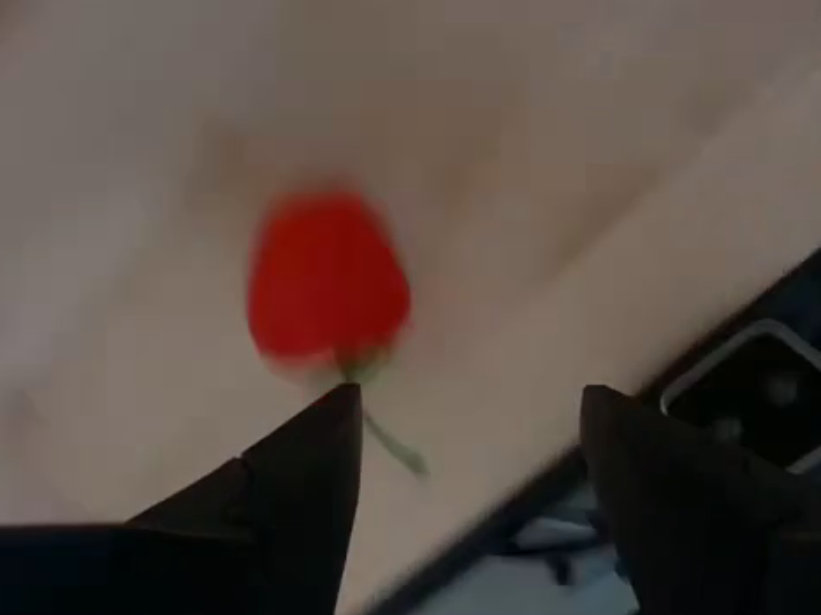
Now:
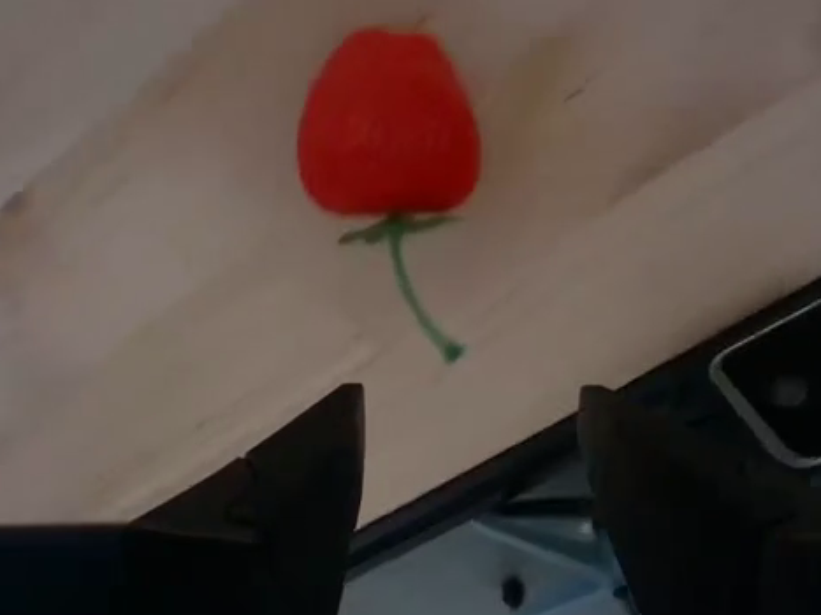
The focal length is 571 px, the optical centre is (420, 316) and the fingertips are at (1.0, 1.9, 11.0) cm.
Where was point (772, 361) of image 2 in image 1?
[709, 400]
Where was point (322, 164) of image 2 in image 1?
[270, 321]
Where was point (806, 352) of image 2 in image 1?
[737, 387]
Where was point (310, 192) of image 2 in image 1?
[262, 349]
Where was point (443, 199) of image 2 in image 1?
[384, 326]
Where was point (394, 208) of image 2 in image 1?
[339, 345]
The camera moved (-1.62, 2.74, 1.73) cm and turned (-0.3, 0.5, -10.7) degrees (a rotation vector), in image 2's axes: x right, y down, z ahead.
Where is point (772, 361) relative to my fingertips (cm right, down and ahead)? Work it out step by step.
Match in image 1: (709, 400)
Lens distortion: small
With the camera's turn undone = (709, 400) rotated by (0.3, -0.5, 10.7) degrees = (682, 448)
Disparity in x = 682 - 772 = -90 px
Pixels from centre = 682 - 420 = 262 px
Depth = (focal length * move right - pixels from centre * move ahead) / disparity = (571 * (-1.62) - 262 * 1.73) / (-90) = (-925.02 - 453.26) / (-90) = -1378.28 / (-90) = 15.3 cm
Right of the camera = (x - centre x) * depth / focal length = (772 - 420) * 15.3 / 571 = 9.4 cm
Down from the camera = (y - centre y) * depth / focal length = (361 - 316) * 15.3 / 571 = 1.2 cm
Offset = (right, down, depth) - fingertips = (9.4, 1.2, 15.3) - (1.0, 1.9, 11.0) = (8.4, -0.7, 4.3) cm
Would the fingertips close on that exact spot? no
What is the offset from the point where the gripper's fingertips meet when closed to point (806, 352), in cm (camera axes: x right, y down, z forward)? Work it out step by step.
Match in image 1: (737, 387)
Lens distortion: small
With the camera's turn undone = (737, 387) rotated by (0.3, -0.5, 10.7) degrees = (712, 440)
Disparity in x = 712 - 806 = -94 px
Pixels from centre = 712 - 420 = 292 px
Depth = (focal length * move right - pixels from centre * move ahead) / disparity = (571 * (-1.62) - 292 * 1.73) / (-94) = (-925.02 - 505.16) / (-94) = -1430.18 / (-94) = 15.2 cm
Right of the camera = (x - centre x) * depth / focal length = (806 - 420) * 15.2 / 571 = 10.3 cm
Down from the camera = (y - centre y) * depth / focal length = (352 - 316) * 15.2 / 571 = 1.0 cm
Offset = (right, down, depth) - fingertips = (10.3, 1.0, 15.2) - (1.0, 1.9, 11.0) = (9.3, -0.9, 4.2) cm
Would the fingertips close on that exact spot? no
